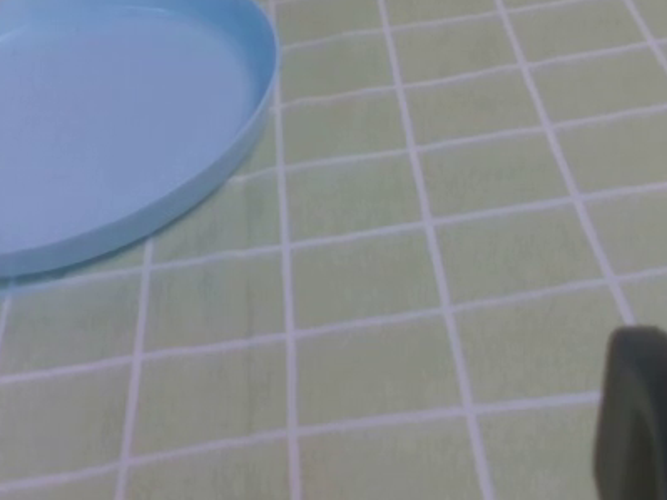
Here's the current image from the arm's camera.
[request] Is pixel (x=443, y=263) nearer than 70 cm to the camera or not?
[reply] yes
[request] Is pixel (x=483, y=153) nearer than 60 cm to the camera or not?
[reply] yes
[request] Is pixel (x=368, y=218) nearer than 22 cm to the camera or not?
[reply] no
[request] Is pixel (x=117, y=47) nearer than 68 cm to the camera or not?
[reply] yes
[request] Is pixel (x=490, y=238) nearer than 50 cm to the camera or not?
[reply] yes
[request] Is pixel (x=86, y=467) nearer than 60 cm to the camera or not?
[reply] yes
